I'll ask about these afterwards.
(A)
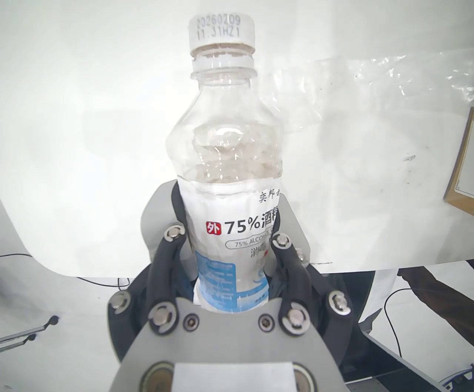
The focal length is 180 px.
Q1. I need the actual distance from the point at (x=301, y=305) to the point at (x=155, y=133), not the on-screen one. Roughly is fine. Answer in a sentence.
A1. A string stretched from the point at (x=301, y=305) to the point at (x=155, y=133) would measure 16 cm.

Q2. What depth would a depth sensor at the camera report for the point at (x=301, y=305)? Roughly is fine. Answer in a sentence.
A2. The depth of the point at (x=301, y=305) is 6 cm.

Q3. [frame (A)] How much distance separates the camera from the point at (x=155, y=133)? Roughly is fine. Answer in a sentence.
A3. The point at (x=155, y=133) appears at a camera distance of 15 cm.

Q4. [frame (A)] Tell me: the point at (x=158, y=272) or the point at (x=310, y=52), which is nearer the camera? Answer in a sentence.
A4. Of the point at (x=158, y=272) and the point at (x=310, y=52), the lower depth value goes to the point at (x=158, y=272).

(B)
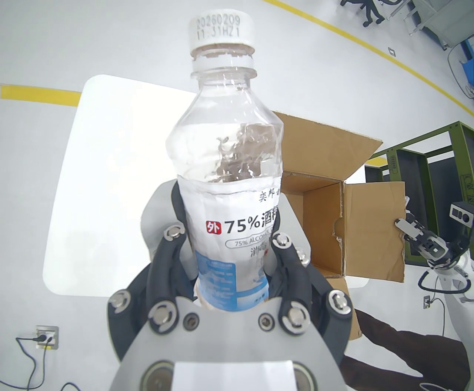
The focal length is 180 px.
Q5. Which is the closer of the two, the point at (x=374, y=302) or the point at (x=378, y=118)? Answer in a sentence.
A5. Between the point at (x=374, y=302) and the point at (x=378, y=118), the one more in the foreground is the point at (x=374, y=302).

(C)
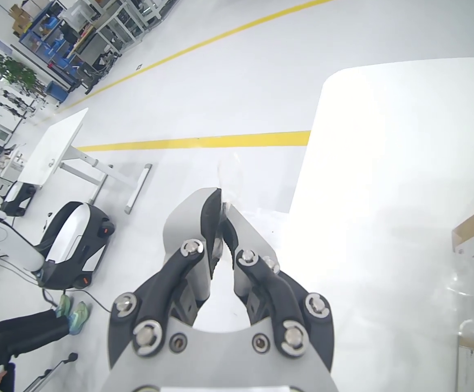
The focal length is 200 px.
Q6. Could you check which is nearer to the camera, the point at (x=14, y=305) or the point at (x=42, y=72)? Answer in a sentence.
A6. Between the point at (x=14, y=305) and the point at (x=42, y=72), the one that comes first in depth is the point at (x=14, y=305).

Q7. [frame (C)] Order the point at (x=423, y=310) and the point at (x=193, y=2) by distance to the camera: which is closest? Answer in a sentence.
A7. Looking at the point at (x=423, y=310) and the point at (x=193, y=2), what sits nearer the lens is the point at (x=423, y=310).

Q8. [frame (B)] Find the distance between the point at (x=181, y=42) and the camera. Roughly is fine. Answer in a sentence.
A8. The estimated depth of the point at (x=181, y=42) from the camera is 125 cm.

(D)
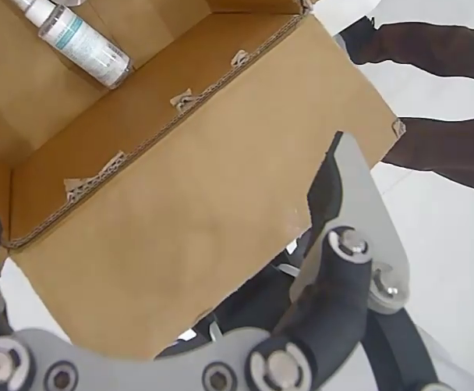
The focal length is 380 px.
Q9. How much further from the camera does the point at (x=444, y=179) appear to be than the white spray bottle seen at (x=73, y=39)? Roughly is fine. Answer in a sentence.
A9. The point at (x=444, y=179) is more remote from the camera than the white spray bottle seen at (x=73, y=39) by 156 cm.

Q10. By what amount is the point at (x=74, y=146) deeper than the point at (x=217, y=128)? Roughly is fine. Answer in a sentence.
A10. The distance from the camera to the point at (x=74, y=146) exceeds that to the point at (x=217, y=128) by 5 cm.

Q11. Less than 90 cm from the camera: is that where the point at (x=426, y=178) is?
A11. no

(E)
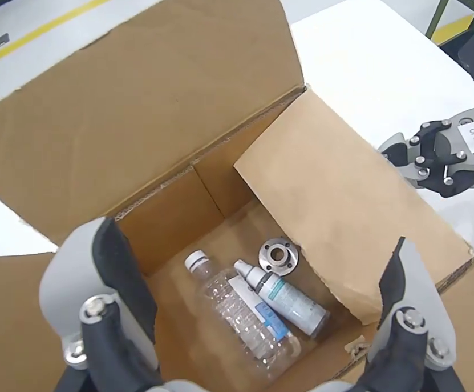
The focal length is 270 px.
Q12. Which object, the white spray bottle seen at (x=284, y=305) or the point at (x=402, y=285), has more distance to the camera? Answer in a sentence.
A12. Depth comparison of the white spray bottle seen at (x=284, y=305) and the point at (x=402, y=285): the farther is the white spray bottle seen at (x=284, y=305).

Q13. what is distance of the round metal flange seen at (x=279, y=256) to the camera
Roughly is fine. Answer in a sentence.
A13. From where the picture was taken, the round metal flange seen at (x=279, y=256) is about 36 cm away.

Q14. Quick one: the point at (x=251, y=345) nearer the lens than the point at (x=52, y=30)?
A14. yes

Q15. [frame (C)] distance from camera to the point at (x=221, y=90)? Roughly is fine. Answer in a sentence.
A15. The camera sees the point at (x=221, y=90) at a depth of 170 cm.

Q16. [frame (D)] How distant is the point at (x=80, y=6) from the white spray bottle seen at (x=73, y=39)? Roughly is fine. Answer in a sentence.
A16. The estimated distance from the point at (x=80, y=6) to the white spray bottle seen at (x=73, y=39) is 6 cm.

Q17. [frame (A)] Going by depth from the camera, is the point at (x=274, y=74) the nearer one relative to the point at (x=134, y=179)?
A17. yes

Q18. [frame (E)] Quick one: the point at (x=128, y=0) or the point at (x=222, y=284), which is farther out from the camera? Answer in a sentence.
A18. Measured from the camera, the farther of the point at (x=222, y=284) and the point at (x=128, y=0) is the point at (x=128, y=0).

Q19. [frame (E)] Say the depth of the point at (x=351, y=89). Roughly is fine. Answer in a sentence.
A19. The camera is separated from the point at (x=351, y=89) by 49 cm.

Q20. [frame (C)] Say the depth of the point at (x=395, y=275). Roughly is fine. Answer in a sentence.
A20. The camera depth at the point at (x=395, y=275) is 27 cm.

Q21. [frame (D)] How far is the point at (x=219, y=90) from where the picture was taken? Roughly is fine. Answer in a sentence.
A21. The point at (x=219, y=90) has a depth from the camera of 26 cm.

